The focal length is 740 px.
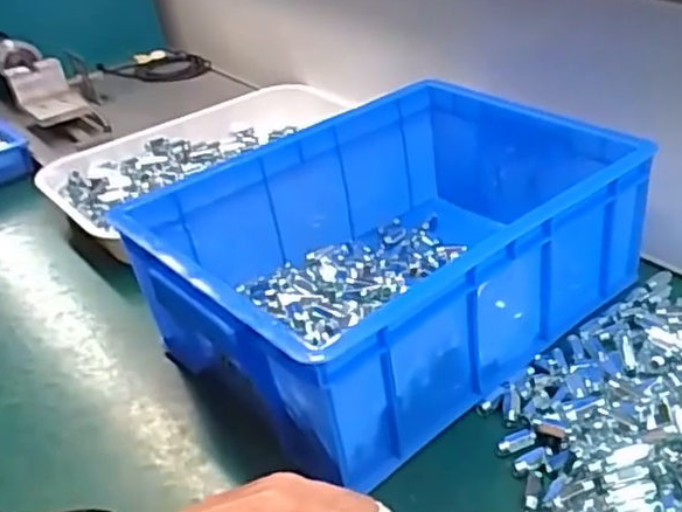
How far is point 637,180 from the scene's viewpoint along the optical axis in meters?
0.55

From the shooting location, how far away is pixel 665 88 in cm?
57.6

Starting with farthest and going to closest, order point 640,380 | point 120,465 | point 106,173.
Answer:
point 106,173 > point 120,465 > point 640,380

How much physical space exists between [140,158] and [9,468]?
1.459 feet

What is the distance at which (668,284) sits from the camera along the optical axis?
1.929 ft

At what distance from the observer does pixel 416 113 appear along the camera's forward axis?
712 millimetres

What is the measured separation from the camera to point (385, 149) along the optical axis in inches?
27.71

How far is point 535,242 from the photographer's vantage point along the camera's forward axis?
0.49 m

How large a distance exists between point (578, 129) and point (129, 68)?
78.5cm

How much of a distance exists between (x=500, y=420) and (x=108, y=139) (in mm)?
624

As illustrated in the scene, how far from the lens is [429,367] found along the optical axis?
1.581 feet

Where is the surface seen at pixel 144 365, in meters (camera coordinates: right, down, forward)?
(-0.165, 0.094, 0.660)

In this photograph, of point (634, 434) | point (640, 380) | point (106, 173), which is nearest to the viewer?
point (634, 434)

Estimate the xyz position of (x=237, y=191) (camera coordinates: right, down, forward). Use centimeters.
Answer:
(-8.2, -5.2, 62.2)

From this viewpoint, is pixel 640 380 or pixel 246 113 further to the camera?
pixel 246 113

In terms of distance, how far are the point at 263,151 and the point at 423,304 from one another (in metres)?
0.25

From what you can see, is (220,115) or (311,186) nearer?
(311,186)

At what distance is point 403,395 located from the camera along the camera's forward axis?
472 millimetres

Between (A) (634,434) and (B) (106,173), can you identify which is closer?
(A) (634,434)

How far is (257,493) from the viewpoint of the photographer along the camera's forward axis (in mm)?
356

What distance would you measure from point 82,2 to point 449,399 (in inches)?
40.83

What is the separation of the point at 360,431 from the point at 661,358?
0.718 ft

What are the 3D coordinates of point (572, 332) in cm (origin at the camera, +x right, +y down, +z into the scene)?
(18.0, 5.9, 55.5)
